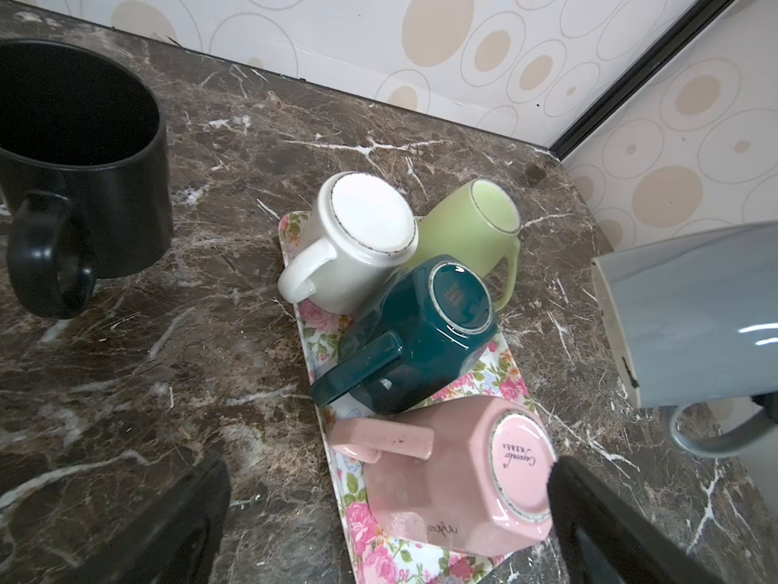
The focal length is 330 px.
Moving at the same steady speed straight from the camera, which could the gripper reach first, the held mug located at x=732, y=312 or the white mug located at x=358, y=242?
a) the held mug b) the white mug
a
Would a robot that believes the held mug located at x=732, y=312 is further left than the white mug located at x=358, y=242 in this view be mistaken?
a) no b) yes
b
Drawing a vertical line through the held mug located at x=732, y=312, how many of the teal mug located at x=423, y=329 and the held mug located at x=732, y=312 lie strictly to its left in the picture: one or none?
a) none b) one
b
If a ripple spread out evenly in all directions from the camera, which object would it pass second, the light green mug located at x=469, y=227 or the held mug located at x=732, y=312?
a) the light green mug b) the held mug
a
